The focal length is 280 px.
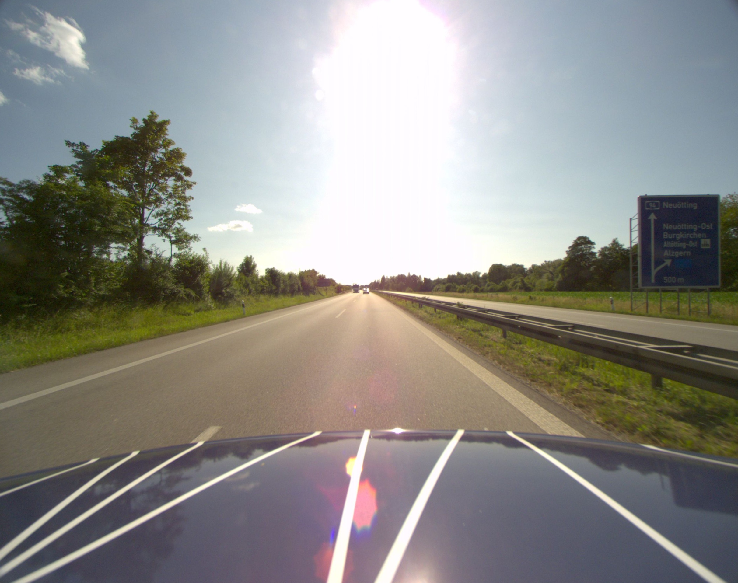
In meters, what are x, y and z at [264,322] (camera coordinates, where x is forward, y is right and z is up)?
(15.40, -5.85, -1.71)

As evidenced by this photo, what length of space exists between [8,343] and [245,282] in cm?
1975

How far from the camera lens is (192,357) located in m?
7.32

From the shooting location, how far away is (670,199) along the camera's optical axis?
56.5 feet

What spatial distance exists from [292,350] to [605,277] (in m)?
86.4

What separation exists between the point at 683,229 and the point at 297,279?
43.8 metres

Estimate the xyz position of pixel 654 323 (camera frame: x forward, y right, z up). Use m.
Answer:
(12.92, 13.19, -1.49)

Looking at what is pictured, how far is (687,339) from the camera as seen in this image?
8745 millimetres

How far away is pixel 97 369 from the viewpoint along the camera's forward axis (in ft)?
21.3

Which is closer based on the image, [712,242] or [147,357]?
[147,357]

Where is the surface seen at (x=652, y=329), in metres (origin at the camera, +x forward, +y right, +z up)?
(10.73, 10.86, -1.48)

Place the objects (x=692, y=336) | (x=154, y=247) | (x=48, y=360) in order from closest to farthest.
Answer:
(x=48, y=360) → (x=692, y=336) → (x=154, y=247)

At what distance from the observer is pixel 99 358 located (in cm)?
766

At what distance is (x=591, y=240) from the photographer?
7858 centimetres

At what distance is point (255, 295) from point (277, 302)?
3350mm

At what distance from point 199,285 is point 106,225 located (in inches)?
304

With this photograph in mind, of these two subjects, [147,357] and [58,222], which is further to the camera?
[58,222]

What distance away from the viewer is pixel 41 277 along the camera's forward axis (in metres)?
10.3

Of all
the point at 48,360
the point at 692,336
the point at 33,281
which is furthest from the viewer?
the point at 33,281

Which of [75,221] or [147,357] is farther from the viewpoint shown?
[75,221]

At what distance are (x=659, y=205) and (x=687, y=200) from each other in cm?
196

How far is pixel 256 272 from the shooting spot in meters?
38.0

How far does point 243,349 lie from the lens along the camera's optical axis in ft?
27.3
